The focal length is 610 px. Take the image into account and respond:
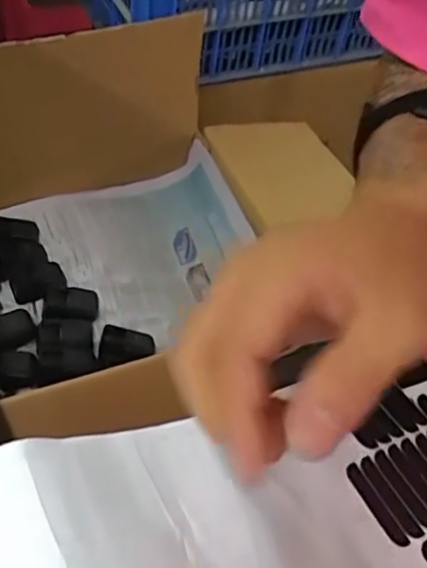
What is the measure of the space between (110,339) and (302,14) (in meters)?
0.595

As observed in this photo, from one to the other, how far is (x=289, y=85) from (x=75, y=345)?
22.44 inches

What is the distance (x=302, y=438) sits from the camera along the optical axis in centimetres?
21.4

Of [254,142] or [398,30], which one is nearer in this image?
[398,30]

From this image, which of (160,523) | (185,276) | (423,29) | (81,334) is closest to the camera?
(160,523)

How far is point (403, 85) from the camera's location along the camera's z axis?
35.5 cm

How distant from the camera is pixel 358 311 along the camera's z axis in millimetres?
225

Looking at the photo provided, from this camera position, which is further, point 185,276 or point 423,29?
point 185,276

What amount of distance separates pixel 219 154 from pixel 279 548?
70.9 cm

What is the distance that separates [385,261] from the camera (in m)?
0.231

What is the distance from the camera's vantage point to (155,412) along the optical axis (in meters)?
0.634

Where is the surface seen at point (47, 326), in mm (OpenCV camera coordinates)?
(-193, 49, 699)

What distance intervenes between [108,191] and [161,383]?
14.59 inches

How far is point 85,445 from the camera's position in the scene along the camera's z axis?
24.1 cm

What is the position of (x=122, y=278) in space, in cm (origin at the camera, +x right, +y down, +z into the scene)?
(-12.2, -0.8, 80.5)

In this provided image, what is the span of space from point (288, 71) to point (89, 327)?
568 millimetres

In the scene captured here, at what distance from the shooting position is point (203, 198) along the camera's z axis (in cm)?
88.3

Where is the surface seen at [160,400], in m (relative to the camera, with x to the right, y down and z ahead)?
(-0.056, 0.118, 0.635)

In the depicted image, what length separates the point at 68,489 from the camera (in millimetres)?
221

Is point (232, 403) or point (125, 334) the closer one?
point (232, 403)

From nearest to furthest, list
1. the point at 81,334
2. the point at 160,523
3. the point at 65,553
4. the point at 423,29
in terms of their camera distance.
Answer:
the point at 65,553 → the point at 160,523 → the point at 423,29 → the point at 81,334

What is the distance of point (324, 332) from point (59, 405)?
0.439 meters

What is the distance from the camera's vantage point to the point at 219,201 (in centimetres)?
87.4
